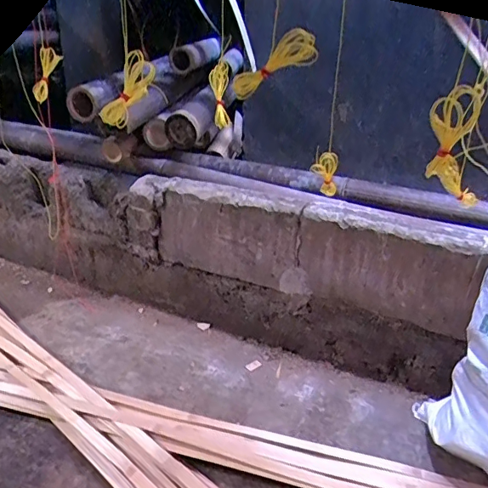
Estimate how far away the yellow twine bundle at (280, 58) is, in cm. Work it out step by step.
Edges: (232, 84), (315, 39)
Physical size: about 9.7 cm
Apparent size = sqrt((315 - 232)^2 + (84 - 39)^2) = 94 px
Focal length: about 480 px
Depth = focal length * physical size / apparent size = 480 * 9.7 / 94 = 49.5 cm
